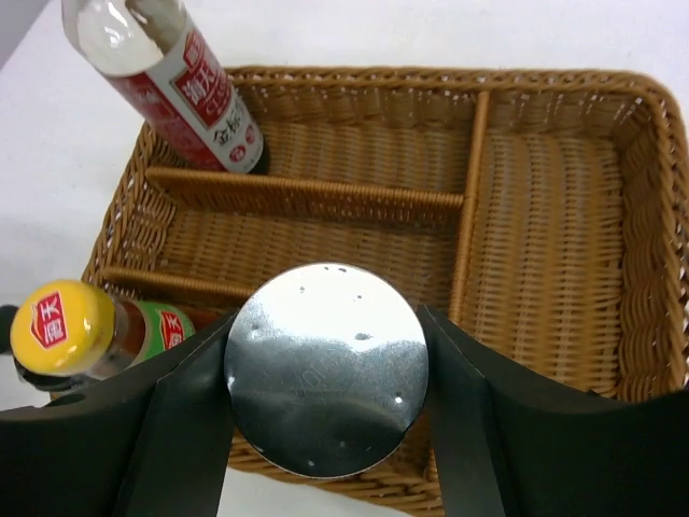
Find the depth of the spot at (637, 91). [centimetres] Just the number.
28.0

Find the depth of the spot at (567, 297). [centimetres] Just the number.
29.4

Not the pixel distance, the real one: how far is the spot at (196, 296) from the spot at (567, 297)? [centimetres] Just the number.
26.6

Measure how far the spot at (280, 493) and the spot at (128, 170) are from each other. [centimetres] Just the number.
27.4

Estimate, in the real 3D scene, the distance from the spot at (511, 88) to the spot at (14, 178). [centimetres] Just the number.
50.2

